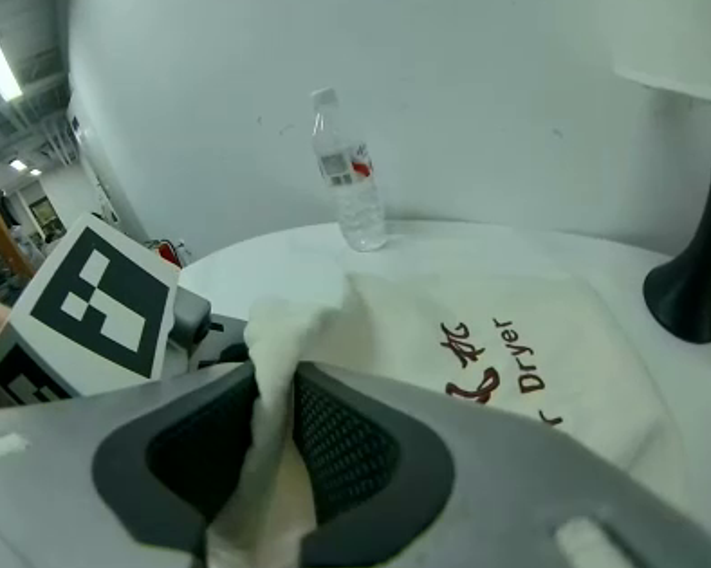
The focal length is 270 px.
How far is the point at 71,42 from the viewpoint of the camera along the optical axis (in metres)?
0.723

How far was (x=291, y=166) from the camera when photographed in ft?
1.679

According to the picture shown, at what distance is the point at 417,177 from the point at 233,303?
1.080ft

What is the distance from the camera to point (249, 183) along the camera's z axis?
2.057 feet

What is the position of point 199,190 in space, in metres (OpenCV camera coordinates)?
(-0.560, -0.333, 0.836)

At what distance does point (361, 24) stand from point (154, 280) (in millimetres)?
384

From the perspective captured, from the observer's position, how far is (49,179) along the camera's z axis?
2244 millimetres

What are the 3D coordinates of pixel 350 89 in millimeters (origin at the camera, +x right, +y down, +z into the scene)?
(7, -280, 338)

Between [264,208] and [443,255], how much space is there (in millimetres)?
493

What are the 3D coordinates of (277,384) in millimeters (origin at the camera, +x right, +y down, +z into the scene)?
(-28, 39, 100)

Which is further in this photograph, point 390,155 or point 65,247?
point 390,155

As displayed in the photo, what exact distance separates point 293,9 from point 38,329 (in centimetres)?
48.0

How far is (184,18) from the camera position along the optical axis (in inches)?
13.68

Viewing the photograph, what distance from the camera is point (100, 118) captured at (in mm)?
1134

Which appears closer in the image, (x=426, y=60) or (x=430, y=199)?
(x=426, y=60)

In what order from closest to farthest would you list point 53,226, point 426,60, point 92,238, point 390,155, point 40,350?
point 40,350
point 92,238
point 426,60
point 390,155
point 53,226

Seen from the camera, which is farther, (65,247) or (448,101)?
(448,101)

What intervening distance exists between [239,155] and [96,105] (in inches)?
68.21

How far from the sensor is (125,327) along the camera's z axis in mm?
84

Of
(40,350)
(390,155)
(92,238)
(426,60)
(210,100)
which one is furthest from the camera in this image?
(210,100)

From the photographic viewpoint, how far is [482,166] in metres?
0.328

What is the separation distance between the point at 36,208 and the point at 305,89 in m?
5.018

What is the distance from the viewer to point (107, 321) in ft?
0.253
